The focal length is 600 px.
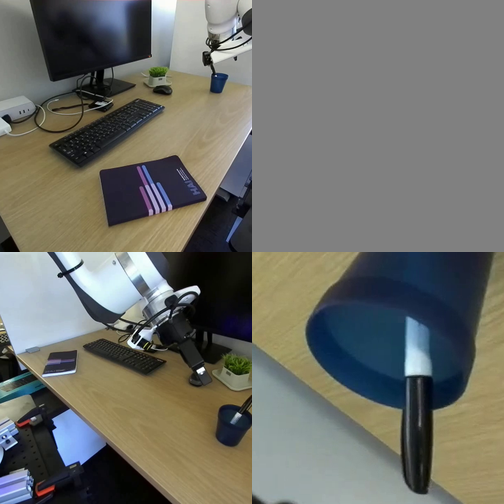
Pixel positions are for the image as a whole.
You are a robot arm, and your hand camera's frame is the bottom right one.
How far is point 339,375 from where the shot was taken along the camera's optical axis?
0.978 feet

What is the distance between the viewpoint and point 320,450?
67.5cm

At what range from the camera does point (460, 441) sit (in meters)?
0.473

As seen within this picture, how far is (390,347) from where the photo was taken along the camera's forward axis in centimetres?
29.4

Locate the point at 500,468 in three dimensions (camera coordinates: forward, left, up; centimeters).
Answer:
(48.2, -9.2, -6.8)

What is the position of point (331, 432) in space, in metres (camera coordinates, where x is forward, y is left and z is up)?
(0.685, 0.053, -0.061)

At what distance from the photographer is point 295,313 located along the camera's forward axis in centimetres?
41.4

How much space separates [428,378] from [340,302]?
0.195 ft

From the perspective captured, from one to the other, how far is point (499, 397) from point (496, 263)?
0.389 feet

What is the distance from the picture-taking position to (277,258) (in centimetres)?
37.4

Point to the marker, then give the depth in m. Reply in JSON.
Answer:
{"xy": [418, 420], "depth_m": 0.276}

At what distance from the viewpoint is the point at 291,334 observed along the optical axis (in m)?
0.437

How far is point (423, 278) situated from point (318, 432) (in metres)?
0.446

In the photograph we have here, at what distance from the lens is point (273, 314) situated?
426mm
